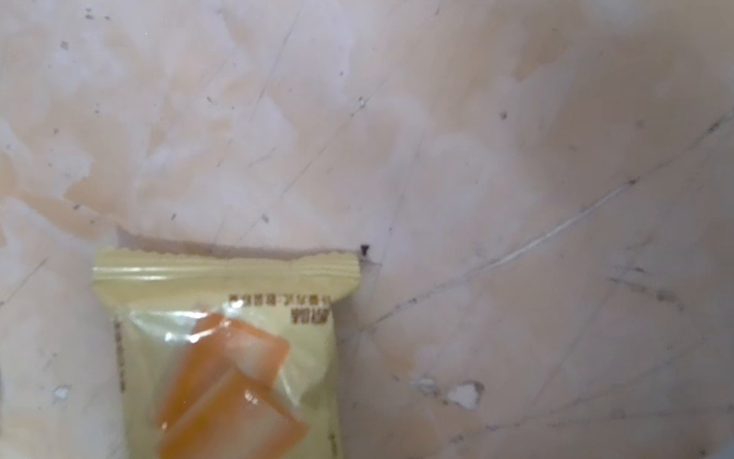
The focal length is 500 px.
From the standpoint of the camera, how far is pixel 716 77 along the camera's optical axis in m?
0.126

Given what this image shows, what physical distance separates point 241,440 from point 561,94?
96 mm

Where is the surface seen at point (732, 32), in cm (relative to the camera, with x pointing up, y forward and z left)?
(4.0, 12.8, -7.8)

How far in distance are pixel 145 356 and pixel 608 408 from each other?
0.097 m

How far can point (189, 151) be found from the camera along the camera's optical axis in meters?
0.108

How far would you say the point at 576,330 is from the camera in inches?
4.59

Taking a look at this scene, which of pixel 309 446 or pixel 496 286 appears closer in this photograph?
pixel 309 446

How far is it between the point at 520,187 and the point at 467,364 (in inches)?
1.50

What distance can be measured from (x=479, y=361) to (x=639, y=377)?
34 mm

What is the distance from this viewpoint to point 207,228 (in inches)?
4.20

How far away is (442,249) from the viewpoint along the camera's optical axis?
11.4 cm

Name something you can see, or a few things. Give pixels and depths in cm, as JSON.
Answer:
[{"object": "bench", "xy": [330, 45], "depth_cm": 11.5}, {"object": "flat yellow packet", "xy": [230, 430], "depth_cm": 8.4}]

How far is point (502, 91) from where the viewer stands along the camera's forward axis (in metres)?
0.119

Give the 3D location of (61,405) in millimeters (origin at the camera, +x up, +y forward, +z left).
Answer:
(-37, 99, 68)

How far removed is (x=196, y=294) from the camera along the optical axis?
3.44 inches

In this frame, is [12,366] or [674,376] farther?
[674,376]

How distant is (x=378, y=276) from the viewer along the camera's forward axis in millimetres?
111
